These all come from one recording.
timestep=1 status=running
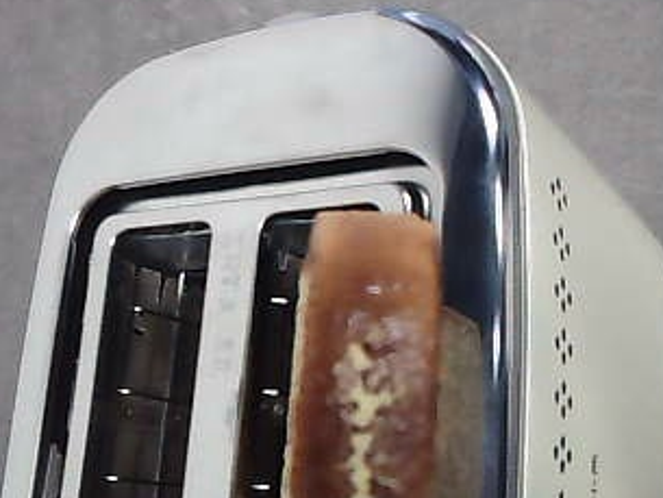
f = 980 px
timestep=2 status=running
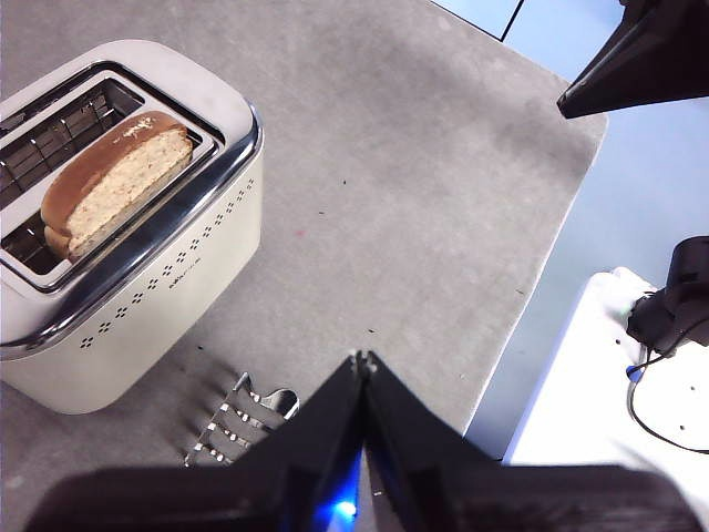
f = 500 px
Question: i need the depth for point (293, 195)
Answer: Measured from the camera, point (293, 195) is 22.7 in away.

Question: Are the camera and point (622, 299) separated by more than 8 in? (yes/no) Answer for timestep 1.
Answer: yes

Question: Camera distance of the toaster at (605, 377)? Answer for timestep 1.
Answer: Looking through the camera, the toaster at (605, 377) is about 10.9 in away.

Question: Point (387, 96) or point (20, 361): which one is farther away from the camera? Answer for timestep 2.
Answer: Comparing how far point (387, 96) and point (20, 361) are from the camera, the farther is point (387, 96).

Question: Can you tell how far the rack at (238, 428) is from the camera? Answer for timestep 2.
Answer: The rack at (238, 428) appears at a camera distance of 17.7 in.

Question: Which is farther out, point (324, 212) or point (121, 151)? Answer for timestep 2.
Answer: Depth comparison of point (324, 212) and point (121, 151): the farther is point (324, 212).

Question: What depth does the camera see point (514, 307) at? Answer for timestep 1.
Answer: In camera coordinates, point (514, 307) has a depth of 8.8 in.

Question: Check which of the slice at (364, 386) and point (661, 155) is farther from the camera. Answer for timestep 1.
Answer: Out of the slice at (364, 386) and point (661, 155), the one further from the camera is point (661, 155).

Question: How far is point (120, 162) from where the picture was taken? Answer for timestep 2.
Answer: The estimated depth of point (120, 162) from the camera is 11.5 in.

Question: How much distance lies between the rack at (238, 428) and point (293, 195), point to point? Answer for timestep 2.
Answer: The straight-line distance between the rack at (238, 428) and point (293, 195) is 10.3 in.

